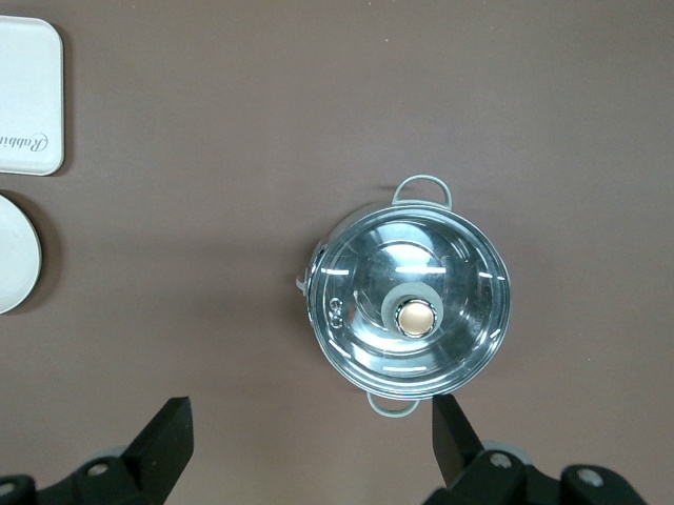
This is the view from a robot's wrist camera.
(1) How far are the gripper fingertips from the pot at (x=405, y=284)?
a. 0.175 m
b. 0.535 m
c. 0.306 m
d. 0.937 m
Solution: c
